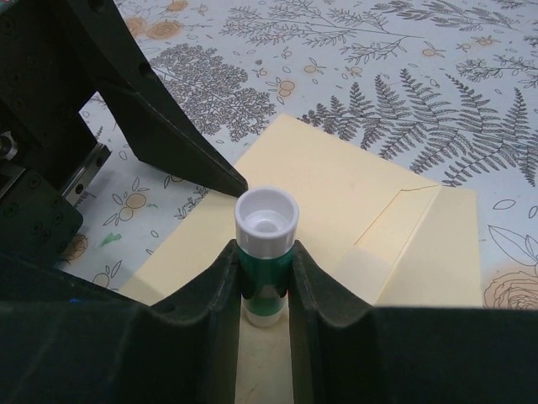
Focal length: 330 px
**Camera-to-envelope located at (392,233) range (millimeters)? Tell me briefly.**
Estimated at 174 millimeters.

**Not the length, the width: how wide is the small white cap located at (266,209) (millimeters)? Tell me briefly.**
Around 18 millimeters, I'd say.

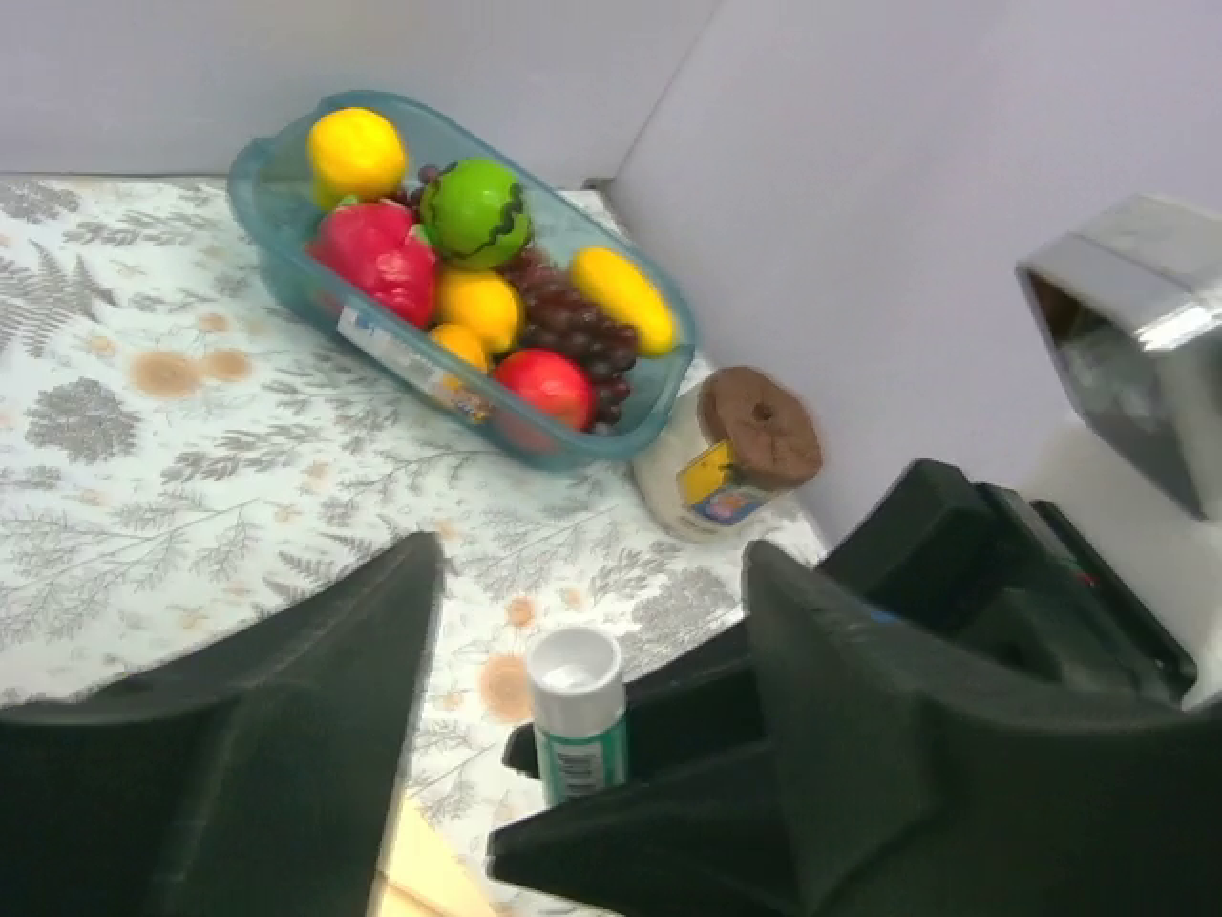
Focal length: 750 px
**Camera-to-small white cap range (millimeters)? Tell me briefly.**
Estimated at 145 millimeters.

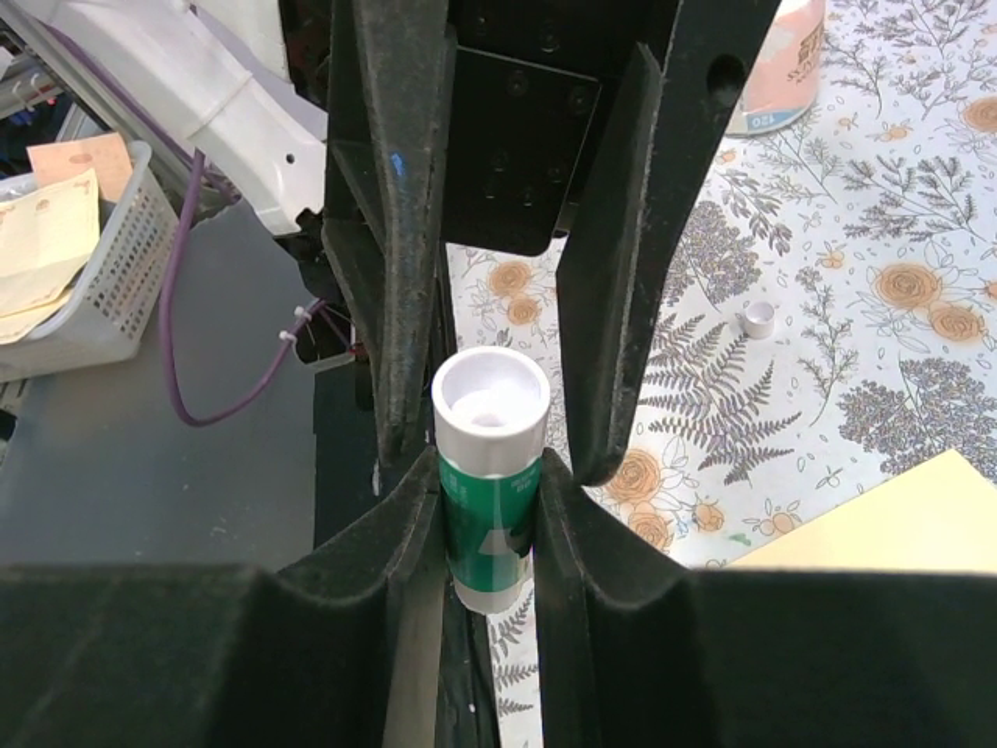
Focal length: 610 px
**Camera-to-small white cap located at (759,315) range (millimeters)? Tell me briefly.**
Estimated at 438 millimeters.

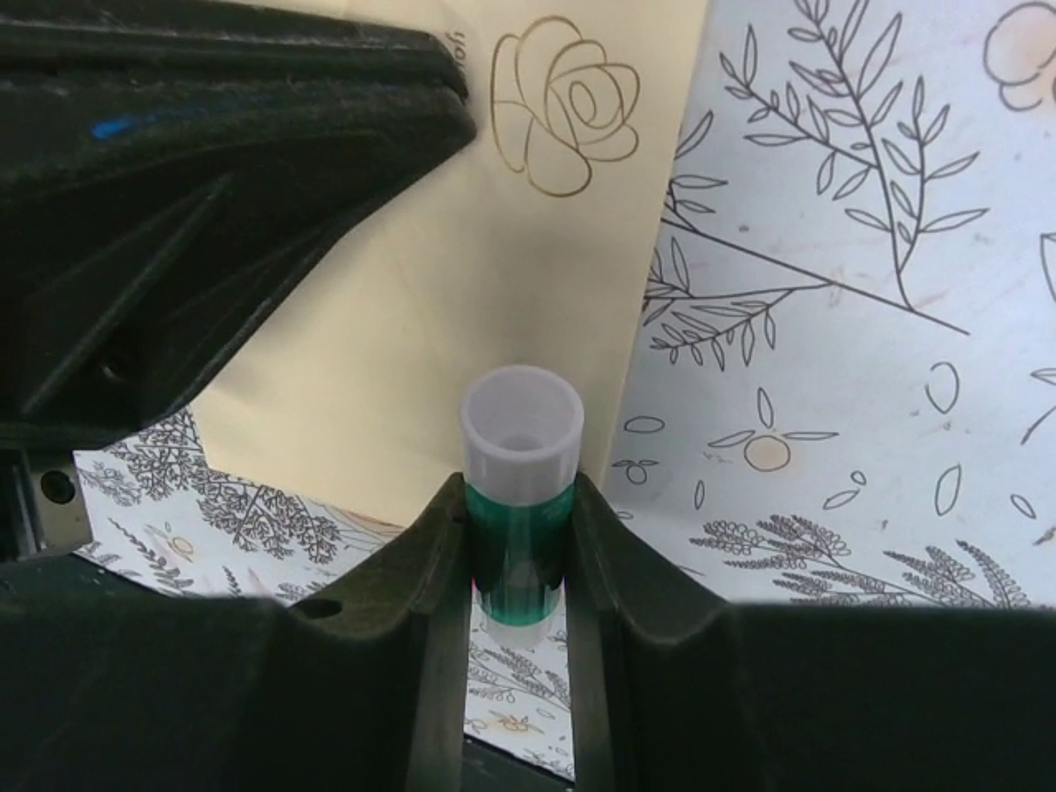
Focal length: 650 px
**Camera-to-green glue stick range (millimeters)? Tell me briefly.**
Estimated at 103 millimeters.

